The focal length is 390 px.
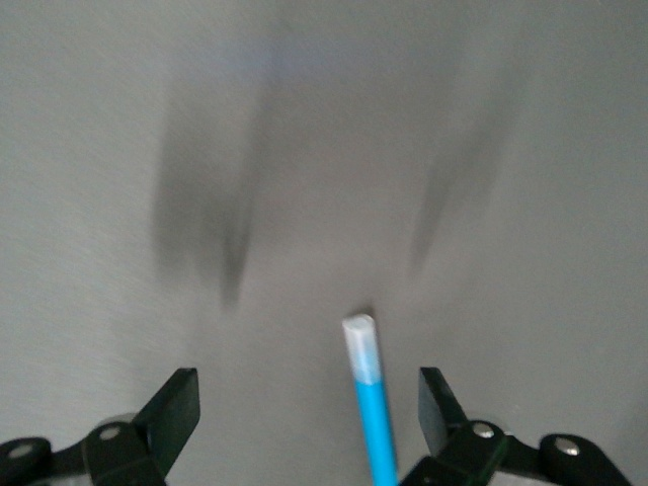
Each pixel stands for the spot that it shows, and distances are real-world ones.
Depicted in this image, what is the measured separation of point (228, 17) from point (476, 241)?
15.8cm

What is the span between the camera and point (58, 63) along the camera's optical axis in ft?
0.46

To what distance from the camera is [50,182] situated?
0.489ft

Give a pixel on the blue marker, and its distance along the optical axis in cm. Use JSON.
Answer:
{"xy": [373, 405], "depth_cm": 21.1}

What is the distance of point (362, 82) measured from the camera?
169mm

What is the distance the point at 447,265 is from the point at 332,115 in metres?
0.10

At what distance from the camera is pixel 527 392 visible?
257 mm

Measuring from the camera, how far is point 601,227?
0.760ft

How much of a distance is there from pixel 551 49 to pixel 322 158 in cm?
12.5

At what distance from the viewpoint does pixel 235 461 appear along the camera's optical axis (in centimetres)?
21.1

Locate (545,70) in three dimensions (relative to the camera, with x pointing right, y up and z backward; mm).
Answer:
(107, 86, -191)

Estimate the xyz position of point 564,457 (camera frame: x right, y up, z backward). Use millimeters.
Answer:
(56, -51, -92)

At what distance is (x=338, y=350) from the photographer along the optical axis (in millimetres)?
208

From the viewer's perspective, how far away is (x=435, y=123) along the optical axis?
0.18 m

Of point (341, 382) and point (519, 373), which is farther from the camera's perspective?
point (519, 373)

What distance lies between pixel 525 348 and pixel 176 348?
20.6cm

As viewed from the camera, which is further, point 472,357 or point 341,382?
point 472,357

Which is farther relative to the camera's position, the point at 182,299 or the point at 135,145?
the point at 182,299
